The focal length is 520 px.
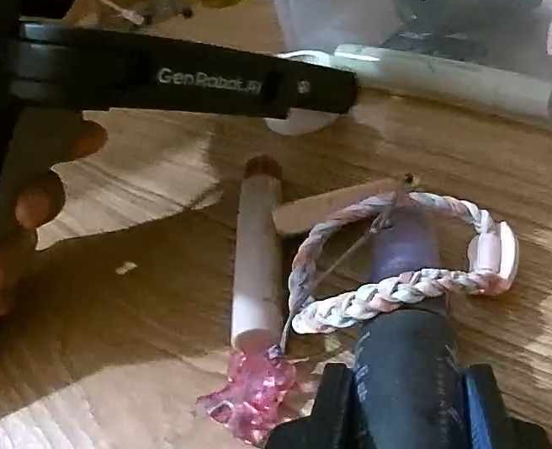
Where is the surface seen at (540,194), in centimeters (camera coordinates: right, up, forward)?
(9.1, 1.1, 16.4)

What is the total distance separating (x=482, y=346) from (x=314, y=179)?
0.098 m

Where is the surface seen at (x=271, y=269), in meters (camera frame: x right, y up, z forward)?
(-0.002, -0.014, 0.159)

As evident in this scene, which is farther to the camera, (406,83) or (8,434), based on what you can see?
(406,83)

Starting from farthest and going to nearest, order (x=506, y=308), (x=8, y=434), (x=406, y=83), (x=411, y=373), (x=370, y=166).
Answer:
(x=406, y=83), (x=370, y=166), (x=8, y=434), (x=506, y=308), (x=411, y=373)

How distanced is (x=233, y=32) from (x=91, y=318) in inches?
9.35

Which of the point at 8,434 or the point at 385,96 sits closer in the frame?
the point at 8,434

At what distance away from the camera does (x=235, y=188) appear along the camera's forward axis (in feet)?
0.705

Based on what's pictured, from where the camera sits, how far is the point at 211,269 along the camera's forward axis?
18.5 cm

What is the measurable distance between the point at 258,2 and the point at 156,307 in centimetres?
28.9

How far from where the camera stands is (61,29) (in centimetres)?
11.9

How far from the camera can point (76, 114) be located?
16.6cm

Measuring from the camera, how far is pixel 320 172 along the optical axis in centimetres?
20.7

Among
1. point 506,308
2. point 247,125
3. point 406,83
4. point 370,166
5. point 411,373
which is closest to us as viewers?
point 411,373

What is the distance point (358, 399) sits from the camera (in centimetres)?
10.5

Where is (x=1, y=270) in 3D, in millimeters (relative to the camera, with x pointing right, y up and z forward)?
(-98, -14, 163)

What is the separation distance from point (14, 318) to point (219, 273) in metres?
0.099

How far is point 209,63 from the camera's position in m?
0.139

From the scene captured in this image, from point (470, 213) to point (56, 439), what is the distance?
0.494 feet

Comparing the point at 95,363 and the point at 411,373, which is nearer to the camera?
the point at 411,373

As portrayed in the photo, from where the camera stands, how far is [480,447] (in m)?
0.084

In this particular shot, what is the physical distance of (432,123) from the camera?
0.210 meters

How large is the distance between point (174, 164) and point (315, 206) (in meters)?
0.105
